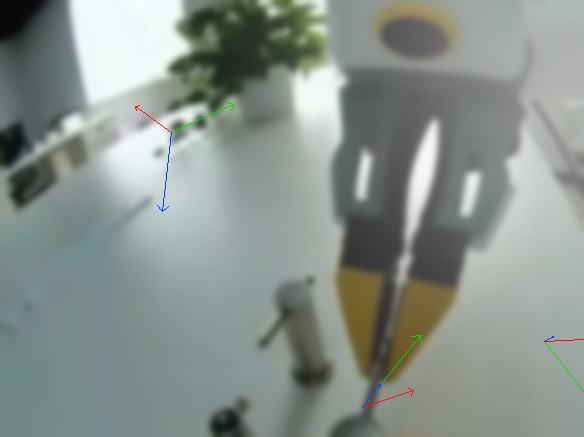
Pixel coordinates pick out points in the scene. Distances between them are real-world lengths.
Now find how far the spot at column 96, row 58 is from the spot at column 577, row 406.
4.387 metres
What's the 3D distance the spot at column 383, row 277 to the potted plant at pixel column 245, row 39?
0.749 metres
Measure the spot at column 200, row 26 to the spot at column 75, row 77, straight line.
3.877 metres
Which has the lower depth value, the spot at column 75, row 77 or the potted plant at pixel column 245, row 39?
the potted plant at pixel column 245, row 39
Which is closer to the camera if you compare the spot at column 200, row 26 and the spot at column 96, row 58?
the spot at column 200, row 26
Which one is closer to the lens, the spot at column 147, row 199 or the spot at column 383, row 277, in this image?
the spot at column 383, row 277
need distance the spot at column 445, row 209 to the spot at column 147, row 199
0.499 metres
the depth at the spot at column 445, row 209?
0.132 metres
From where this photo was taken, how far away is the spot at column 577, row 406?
0.134 metres
